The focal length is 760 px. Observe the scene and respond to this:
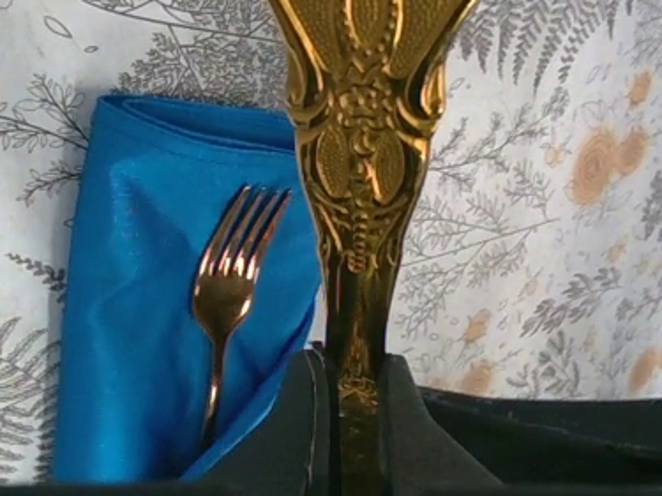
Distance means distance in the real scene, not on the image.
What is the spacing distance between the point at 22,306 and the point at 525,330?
0.957 feet

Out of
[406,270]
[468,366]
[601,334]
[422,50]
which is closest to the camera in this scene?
[422,50]

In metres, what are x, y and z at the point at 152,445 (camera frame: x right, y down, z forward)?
(-0.062, 0.069, 0.268)

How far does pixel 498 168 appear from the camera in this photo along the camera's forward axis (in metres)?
0.373

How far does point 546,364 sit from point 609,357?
0.083 m

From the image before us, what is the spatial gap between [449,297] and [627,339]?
0.226 m

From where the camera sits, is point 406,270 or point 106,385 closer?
point 106,385

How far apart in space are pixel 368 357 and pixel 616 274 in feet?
1.360

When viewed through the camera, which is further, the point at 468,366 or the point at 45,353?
the point at 468,366

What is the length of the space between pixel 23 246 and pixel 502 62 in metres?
0.224

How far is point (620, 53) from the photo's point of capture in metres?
0.410

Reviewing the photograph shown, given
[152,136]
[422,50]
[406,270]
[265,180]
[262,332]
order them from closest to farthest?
[422,50]
[152,136]
[265,180]
[262,332]
[406,270]

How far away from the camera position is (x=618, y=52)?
0.410 meters

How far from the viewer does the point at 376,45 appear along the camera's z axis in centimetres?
10.4

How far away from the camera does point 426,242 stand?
1.167 feet

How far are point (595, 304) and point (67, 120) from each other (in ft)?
1.207

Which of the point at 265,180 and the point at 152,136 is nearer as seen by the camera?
the point at 152,136

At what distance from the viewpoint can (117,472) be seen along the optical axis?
0.263 meters

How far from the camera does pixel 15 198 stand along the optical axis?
22.7 centimetres

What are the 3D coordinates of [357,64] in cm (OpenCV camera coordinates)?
(0.4, -2.5, 10.5)

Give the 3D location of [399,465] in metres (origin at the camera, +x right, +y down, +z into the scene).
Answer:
(0.008, 0.025, 0.087)

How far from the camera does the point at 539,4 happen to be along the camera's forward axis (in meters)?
0.353

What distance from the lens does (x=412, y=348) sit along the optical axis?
1.227 ft
